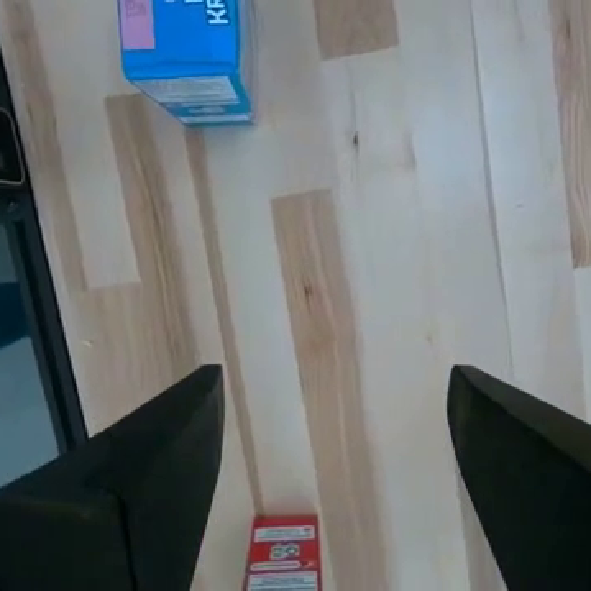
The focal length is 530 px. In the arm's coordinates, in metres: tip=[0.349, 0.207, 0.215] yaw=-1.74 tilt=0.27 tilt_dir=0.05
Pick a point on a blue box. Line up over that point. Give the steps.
Blue box: pixel (183, 35)
Where the gripper would land: (330, 295)
Offset right in the picture ≈ -0.057 m
Offset up in the picture ≈ 0.107 m
Picture right, in the arm's axes = (cos(yaw), sin(yaw)) = (cos(-1.74), sin(-1.74)) = (-0.168, -0.986)
Picture up, in the arm's axes = (-sin(yaw), cos(yaw)) = (0.986, -0.168)
Move = offset right × picture right + offset up × picture up = -0.057 × (-0.168, -0.986) + 0.107 × (0.986, -0.168) = (0.115, 0.038) m
New position = tip + move = (0.349, 0.207) + (0.115, 0.038) = (0.464, 0.245) m
Distance to move = √(0.115² + 0.038²) = 0.121 m
Already lined up (within 0.02 m)? 0.121 ≥ 0.02, so no
